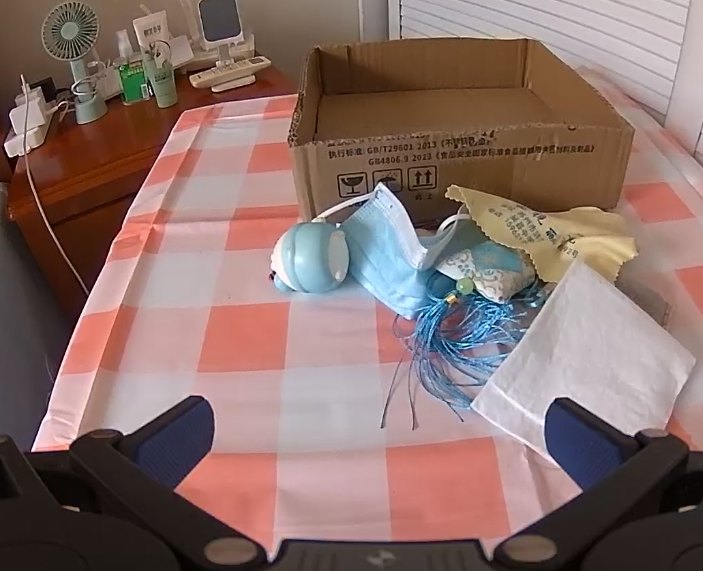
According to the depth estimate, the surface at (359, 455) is 24.7 centimetres from the camera.
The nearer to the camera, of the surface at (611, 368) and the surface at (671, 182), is the surface at (611, 368).
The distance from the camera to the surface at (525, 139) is 32.3 centimetres.
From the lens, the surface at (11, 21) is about 71.5 centimetres away.
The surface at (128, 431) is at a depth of 26.5 centimetres.
